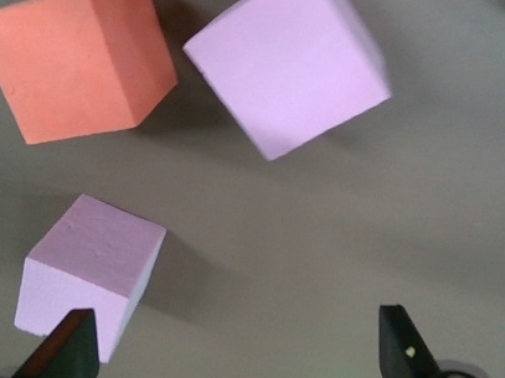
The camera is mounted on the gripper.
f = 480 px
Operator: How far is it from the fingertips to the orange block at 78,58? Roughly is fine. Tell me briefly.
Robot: Around 123mm, I'd say.
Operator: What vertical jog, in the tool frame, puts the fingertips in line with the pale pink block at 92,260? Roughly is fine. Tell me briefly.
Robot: Shift 22mm down.
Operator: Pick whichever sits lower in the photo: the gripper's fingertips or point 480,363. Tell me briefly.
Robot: In the photo, point 480,363 appears lower than the gripper's fingertips.
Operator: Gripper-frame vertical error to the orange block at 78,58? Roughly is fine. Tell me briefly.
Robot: The gripper should go 88mm up.
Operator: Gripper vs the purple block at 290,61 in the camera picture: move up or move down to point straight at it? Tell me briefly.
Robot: That's a move up.
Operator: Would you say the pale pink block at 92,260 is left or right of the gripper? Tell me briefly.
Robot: I'm going with left.
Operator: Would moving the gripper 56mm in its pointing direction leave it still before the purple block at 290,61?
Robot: No.
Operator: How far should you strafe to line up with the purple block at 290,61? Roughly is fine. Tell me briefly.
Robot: Maybe 19mm right.
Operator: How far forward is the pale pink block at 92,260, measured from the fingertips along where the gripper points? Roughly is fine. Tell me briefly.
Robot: 105mm from the fingertips.
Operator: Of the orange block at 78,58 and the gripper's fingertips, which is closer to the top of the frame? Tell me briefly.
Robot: The orange block at 78,58 is closer to the top edge than the gripper's fingertips.
